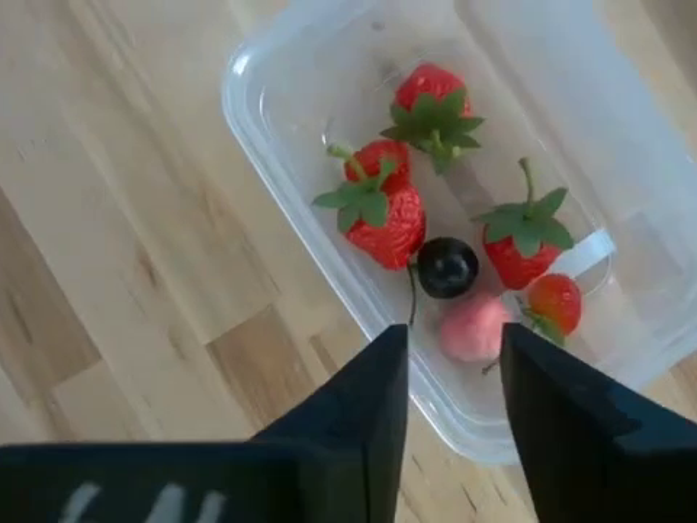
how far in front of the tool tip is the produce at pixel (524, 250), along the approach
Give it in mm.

The remaining forward travel before the fingers are even with the produce at pixel (524, 250) is 77 millimeters.

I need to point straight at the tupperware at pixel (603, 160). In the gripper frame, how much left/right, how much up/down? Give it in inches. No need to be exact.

To center the tupperware at pixel (603, 160) on the tool axis, the gripper moves 3 inches right and 1 inch up.

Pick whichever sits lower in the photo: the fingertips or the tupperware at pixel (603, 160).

In the photo, the fingertips appear lower than the tupperware at pixel (603, 160).

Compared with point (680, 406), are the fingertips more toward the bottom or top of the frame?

The fingertips are closer to the top edge than point (680, 406).

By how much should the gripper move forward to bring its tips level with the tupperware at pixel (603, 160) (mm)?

The along-axis distance from the fingertips to the tupperware at pixel (603, 160) works out to 121 millimeters.

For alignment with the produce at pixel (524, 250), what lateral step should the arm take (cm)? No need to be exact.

The left/right gap between the gripper fingers and the produce at pixel (524, 250) measures 3 centimeters right.

